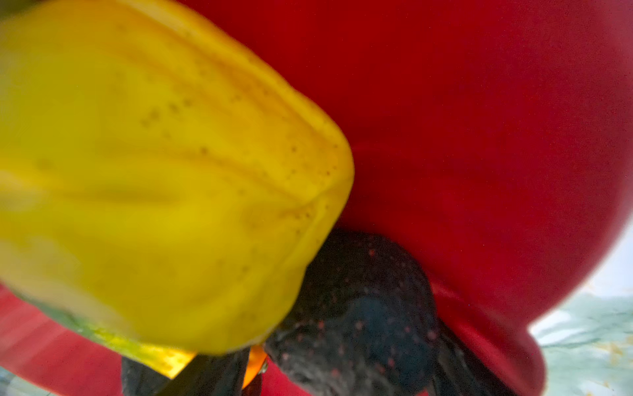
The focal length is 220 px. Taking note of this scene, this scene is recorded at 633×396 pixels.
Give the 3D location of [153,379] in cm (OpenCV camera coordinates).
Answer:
(-7.6, 7.3, 9.3)

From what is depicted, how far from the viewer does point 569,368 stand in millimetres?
138

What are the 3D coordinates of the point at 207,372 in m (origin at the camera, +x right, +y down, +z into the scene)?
(-0.036, 0.047, 0.062)

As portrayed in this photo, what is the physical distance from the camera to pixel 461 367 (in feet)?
0.21

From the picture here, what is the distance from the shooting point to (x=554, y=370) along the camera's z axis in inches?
5.53

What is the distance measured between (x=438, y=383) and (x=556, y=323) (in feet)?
0.34

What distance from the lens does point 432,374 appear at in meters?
0.06

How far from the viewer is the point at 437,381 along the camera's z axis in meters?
0.07

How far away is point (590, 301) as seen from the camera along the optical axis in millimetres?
112

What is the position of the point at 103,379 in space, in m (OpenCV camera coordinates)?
(-0.136, 0.102, 0.130)

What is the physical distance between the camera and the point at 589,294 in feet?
0.36

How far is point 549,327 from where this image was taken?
12.4 centimetres

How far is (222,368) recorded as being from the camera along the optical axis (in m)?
0.07
